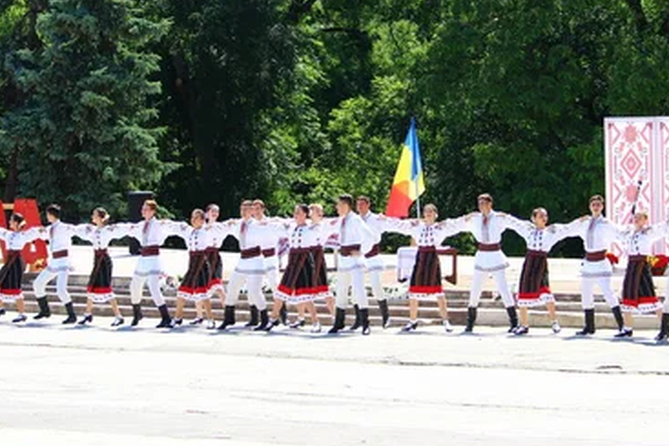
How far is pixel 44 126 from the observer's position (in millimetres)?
45584

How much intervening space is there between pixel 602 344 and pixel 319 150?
36.9 metres

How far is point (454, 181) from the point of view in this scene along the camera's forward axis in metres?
47.9

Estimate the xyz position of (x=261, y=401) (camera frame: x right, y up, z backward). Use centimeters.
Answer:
(-67, -165, -1668)

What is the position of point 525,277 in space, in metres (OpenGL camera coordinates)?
(2.53, -0.72, -23.75)

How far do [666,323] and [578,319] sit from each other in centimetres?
261

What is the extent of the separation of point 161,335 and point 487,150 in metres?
21.3

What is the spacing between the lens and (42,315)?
28201 mm

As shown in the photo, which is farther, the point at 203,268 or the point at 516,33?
the point at 516,33

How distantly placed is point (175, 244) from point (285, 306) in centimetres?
2550

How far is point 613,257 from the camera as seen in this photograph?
28.6 m

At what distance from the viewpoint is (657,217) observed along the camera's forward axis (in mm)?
29126

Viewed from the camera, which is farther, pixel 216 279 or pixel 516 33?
pixel 516 33

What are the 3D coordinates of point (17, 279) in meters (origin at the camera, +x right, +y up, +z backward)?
(-5.01, -0.89, -28.46)

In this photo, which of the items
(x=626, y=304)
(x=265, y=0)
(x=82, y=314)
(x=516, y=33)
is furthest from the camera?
(x=265, y=0)

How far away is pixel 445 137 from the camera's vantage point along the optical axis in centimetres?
4807

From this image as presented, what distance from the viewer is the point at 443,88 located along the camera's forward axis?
4514 cm

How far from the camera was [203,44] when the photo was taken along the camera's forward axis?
5059cm

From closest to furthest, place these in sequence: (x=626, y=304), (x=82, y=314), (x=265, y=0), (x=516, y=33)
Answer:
(x=626, y=304) → (x=82, y=314) → (x=516, y=33) → (x=265, y=0)

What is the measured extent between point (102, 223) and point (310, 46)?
25696 millimetres

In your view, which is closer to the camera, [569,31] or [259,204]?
[259,204]

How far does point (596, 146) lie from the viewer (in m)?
42.5

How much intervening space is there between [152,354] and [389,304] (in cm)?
572
